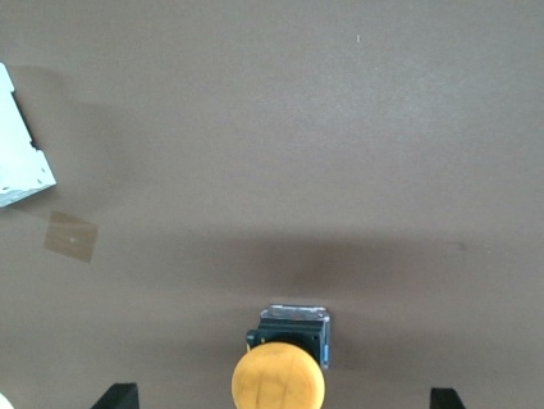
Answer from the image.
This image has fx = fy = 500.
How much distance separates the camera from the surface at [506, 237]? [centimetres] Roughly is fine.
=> 26 cm or so.
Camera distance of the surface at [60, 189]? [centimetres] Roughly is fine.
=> It's about 30 cm away.
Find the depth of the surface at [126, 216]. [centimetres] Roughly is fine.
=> Roughly 29 cm.
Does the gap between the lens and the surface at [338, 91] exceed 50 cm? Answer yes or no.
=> No
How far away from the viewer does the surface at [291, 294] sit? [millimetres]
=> 279 mm from the camera.
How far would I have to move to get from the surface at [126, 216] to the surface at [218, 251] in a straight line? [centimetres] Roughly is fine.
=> About 6 cm, straight-line.
